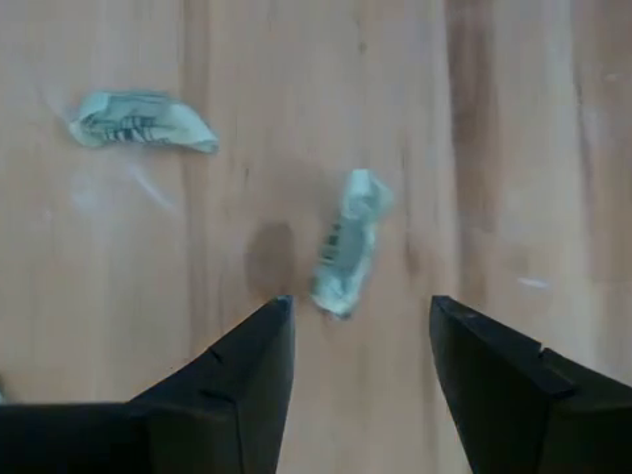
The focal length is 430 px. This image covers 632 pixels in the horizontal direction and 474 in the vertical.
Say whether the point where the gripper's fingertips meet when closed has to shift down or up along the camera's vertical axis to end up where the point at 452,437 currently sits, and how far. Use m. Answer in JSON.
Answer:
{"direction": "down", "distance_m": 0.048}

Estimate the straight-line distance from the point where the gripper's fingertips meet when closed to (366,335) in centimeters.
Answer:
4.1

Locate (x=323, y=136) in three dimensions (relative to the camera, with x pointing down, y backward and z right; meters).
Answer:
(-0.036, -0.155, 0.003)

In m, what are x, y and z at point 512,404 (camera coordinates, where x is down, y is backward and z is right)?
(0.027, -0.067, 0.031)

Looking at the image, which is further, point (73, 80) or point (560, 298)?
point (73, 80)

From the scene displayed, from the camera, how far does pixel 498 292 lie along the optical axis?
0.474 feet

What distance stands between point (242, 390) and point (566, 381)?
0.158ft

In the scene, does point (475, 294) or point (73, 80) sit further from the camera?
point (73, 80)

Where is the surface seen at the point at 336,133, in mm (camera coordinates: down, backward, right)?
(-37, -155, 7)

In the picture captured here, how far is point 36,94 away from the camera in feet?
0.549

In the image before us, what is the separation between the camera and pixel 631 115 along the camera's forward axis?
0.146 metres

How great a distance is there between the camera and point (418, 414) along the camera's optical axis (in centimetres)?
14.3

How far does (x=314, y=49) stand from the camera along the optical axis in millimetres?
159

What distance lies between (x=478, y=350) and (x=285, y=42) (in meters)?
0.131

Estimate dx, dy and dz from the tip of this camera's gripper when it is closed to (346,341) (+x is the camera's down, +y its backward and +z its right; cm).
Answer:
(1.7, -3.8, -0.2)

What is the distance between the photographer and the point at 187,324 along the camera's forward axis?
15.3 centimetres

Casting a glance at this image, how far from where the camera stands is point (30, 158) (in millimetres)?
165

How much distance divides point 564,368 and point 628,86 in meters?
0.130

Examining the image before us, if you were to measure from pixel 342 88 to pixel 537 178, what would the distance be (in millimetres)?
76

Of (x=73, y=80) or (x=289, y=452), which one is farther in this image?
(x=73, y=80)

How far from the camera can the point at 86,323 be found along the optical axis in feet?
0.513

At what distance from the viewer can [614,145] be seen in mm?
146

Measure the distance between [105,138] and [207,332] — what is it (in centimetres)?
8.1

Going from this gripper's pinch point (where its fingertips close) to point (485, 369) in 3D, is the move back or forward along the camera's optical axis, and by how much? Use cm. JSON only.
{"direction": "back", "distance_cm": 3.3}

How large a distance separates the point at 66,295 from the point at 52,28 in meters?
0.106
